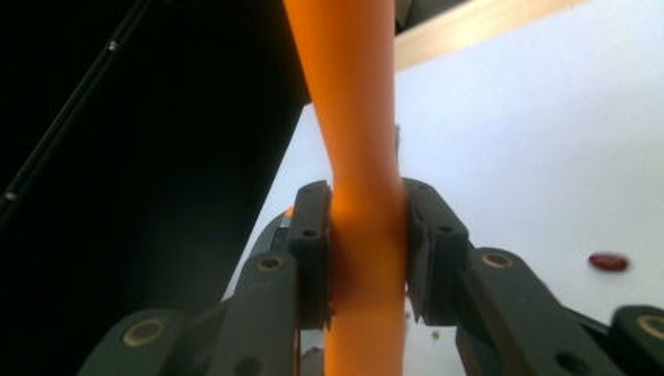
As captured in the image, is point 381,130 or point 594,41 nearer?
point 381,130

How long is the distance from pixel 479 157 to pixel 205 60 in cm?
105.2

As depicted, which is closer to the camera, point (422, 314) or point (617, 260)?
point (422, 314)

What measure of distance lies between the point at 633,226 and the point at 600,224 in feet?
0.045

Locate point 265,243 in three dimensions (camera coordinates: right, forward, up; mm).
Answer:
(-81, 425, -69)

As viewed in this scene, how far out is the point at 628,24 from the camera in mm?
227

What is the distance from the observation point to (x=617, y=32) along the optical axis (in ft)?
0.753

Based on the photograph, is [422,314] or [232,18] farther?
[232,18]

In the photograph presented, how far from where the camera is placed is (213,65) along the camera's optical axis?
3.623ft

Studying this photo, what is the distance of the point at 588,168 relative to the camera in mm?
205

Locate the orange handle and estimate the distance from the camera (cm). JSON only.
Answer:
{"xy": [360, 118], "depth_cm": 7.6}

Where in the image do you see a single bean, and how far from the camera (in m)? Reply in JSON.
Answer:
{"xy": [608, 260], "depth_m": 0.175}

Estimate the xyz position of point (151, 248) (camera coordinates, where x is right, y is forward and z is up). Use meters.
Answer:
(-0.542, 1.022, -0.181)

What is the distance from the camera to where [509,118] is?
0.865 ft

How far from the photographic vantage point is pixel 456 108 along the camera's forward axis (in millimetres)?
311

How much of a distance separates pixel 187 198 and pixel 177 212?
51 mm

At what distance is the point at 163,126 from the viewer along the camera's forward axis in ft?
3.400

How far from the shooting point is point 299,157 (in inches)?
19.93

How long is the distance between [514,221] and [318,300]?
193mm
